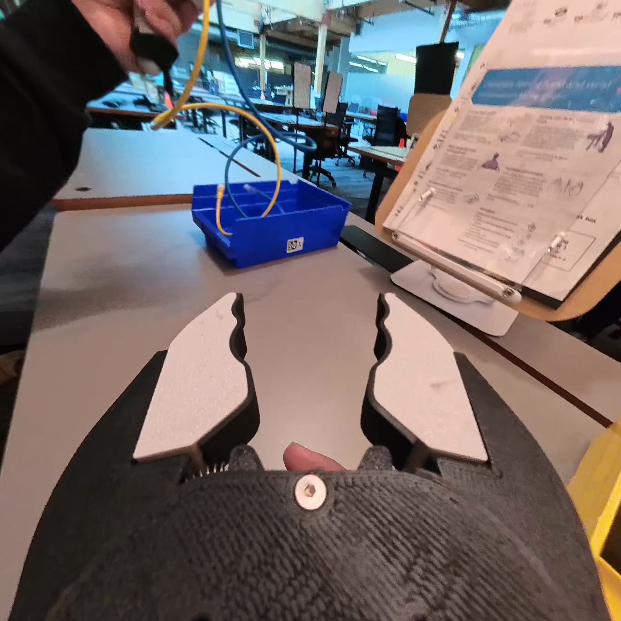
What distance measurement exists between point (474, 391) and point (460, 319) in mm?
454

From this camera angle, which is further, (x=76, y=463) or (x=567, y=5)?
(x=567, y=5)

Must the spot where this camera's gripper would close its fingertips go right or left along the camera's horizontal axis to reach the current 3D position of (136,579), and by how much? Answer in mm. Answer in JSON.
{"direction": "left", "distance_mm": 27}

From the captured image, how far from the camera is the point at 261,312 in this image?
0.422 meters

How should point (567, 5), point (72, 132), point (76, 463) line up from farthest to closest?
point (567, 5) → point (72, 132) → point (76, 463)

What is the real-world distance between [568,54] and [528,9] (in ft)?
0.375

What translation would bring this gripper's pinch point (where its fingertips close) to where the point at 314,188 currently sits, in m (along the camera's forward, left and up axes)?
(0.518, -0.009, 0.302)

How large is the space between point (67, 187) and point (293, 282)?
68.3cm

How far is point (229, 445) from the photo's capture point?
6.9 cm

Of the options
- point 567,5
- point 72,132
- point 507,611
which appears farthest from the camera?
point 567,5

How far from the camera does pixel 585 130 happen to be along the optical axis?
0.326 metres

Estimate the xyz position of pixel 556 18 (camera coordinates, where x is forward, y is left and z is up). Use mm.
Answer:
(361, -341, 405)

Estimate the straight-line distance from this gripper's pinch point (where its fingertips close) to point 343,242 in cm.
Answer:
57.9

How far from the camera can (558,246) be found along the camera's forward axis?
13.15 inches

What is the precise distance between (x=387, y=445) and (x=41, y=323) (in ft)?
1.556

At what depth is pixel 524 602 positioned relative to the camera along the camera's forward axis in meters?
0.038

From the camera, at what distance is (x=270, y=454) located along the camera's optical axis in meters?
0.257

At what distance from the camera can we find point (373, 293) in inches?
19.78

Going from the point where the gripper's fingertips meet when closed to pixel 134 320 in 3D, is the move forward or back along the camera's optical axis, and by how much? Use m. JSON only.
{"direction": "forward", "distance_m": 0.230}

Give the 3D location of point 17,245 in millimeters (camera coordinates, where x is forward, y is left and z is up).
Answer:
(1832, 2057, 454)

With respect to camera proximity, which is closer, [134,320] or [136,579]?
[136,579]

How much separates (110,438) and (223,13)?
7198 mm

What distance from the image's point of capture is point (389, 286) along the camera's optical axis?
0.532 metres

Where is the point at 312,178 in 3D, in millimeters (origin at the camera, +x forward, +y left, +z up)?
(3972, -32, 2014)

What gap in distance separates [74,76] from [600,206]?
1.969 ft

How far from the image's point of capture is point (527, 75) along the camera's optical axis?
369 millimetres

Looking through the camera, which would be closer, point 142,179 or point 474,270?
point 474,270
